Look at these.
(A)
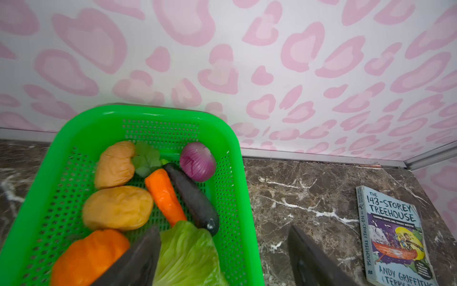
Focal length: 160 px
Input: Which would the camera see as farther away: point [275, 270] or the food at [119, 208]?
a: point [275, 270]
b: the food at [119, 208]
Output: a: point [275, 270]
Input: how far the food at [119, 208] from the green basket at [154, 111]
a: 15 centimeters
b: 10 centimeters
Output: a: 15 centimeters
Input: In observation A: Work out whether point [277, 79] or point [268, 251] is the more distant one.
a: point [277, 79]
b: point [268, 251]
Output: b: point [268, 251]
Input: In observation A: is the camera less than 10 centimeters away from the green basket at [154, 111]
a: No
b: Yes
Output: a: No
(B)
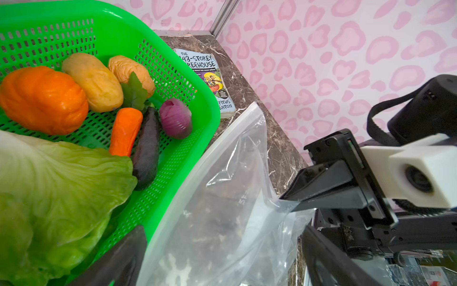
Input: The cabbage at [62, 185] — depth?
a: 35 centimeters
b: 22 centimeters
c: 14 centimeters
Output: c: 14 centimeters
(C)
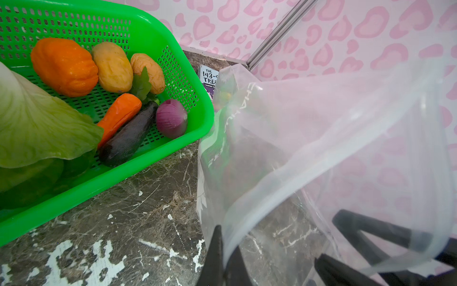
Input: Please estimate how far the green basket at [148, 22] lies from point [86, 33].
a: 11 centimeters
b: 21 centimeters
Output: a: 11 centimeters
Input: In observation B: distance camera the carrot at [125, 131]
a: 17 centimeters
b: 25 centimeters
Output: b: 25 centimeters
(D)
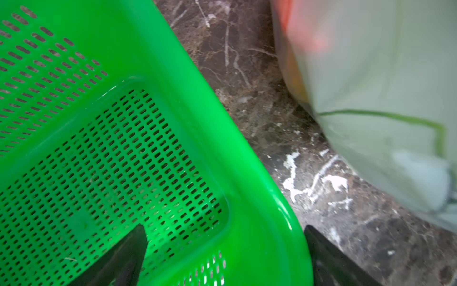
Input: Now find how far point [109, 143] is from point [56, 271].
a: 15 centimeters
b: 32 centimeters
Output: a: 15 centimeters
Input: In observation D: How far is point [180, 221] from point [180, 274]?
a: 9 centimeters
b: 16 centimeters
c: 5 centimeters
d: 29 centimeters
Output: c: 5 centimeters
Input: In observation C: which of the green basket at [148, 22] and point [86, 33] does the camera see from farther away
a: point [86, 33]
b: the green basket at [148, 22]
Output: b: the green basket at [148, 22]
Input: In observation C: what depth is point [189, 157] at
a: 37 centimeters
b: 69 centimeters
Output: a: 37 centimeters
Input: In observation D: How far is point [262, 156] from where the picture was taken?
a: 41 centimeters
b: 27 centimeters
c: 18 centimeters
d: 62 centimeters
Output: c: 18 centimeters
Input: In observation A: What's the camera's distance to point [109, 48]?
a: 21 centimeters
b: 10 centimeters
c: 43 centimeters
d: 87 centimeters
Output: a: 21 centimeters
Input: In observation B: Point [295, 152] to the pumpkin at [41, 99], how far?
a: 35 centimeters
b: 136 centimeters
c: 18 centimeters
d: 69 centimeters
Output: d: 69 centimeters
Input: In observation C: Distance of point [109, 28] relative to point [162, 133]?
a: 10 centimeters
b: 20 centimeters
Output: b: 20 centimeters
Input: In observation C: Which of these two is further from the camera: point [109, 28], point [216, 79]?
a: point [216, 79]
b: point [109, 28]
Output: a: point [216, 79]
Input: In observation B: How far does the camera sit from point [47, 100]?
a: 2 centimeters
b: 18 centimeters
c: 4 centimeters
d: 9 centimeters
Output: b: 18 centimeters
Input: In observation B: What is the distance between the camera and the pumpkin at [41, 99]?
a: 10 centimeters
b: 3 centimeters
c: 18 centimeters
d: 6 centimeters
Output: c: 18 centimeters
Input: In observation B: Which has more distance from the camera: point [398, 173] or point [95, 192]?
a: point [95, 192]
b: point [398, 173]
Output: a: point [95, 192]
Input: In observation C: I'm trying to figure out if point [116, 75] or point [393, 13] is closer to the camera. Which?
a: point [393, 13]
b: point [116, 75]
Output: b: point [116, 75]
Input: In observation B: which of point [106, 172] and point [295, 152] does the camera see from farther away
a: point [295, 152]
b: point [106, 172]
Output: a: point [295, 152]
